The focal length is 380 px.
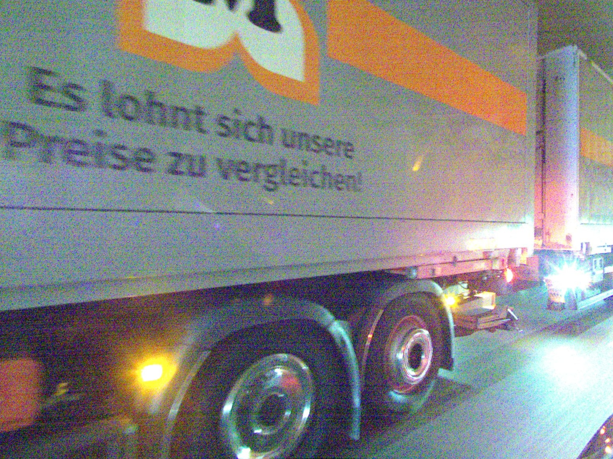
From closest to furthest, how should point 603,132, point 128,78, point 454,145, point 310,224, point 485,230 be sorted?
point 128,78, point 310,224, point 454,145, point 485,230, point 603,132

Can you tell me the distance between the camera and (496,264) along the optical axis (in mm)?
3692

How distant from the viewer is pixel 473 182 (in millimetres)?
3328

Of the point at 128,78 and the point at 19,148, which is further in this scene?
the point at 128,78

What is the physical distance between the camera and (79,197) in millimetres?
1422

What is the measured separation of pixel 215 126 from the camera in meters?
1.73

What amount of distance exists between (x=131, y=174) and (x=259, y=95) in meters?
0.67

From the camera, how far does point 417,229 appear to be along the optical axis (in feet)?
9.18

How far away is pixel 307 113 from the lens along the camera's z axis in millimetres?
2088

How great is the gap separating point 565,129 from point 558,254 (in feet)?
6.14

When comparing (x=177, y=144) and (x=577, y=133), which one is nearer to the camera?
(x=177, y=144)

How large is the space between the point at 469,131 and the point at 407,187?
3.31ft

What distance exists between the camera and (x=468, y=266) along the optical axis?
3.42m

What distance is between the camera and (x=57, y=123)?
1392 millimetres

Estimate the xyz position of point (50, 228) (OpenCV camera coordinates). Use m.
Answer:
(-0.93, -0.01, 1.41)

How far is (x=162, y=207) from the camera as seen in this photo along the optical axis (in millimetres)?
1539

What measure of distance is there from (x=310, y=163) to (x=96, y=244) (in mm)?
1167

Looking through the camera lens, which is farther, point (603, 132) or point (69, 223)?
point (603, 132)

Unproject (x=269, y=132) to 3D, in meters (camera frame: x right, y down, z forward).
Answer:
(-0.18, -0.47, 1.92)

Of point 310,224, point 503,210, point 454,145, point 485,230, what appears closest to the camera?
point 310,224

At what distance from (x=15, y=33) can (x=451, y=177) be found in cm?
282

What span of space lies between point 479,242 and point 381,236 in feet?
4.45

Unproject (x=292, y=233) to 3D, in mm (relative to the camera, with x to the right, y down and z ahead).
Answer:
(-71, 20, 2021)
